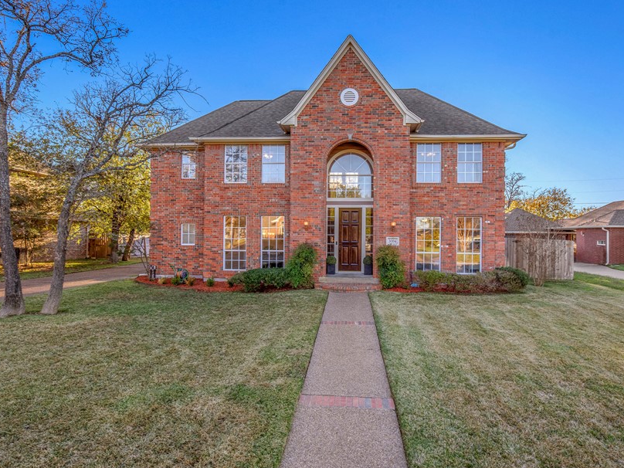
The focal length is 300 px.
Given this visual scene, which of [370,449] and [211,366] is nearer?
[370,449]

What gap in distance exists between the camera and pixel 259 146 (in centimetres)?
1179

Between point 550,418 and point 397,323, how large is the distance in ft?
11.2

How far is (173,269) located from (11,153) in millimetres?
6099

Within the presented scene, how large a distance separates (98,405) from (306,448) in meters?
2.50

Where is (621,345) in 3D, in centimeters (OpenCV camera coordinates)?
(564, 202, 513)

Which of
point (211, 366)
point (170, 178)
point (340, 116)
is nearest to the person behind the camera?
point (211, 366)

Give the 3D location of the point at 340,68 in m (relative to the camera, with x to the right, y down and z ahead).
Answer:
(1.07, -5.84, 10.49)

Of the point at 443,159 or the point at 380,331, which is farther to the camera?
the point at 443,159

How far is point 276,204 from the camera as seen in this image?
1168 centimetres

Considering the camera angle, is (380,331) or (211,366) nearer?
(211,366)

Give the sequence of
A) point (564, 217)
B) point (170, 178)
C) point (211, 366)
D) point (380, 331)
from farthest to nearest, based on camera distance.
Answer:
point (564, 217) → point (170, 178) → point (380, 331) → point (211, 366)

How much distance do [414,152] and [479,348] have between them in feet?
25.9

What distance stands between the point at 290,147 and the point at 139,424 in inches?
370

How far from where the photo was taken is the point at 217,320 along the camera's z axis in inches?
280

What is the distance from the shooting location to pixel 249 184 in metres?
11.9

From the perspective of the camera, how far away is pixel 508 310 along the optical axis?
7528mm

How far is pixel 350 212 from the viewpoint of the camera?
11.5m

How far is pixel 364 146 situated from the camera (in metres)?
11.0

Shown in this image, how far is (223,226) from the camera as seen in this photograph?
1211cm

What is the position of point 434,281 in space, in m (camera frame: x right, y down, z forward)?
(4.14, 1.56, 9.87)

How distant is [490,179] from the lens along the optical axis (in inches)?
420

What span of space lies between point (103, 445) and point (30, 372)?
2593 millimetres
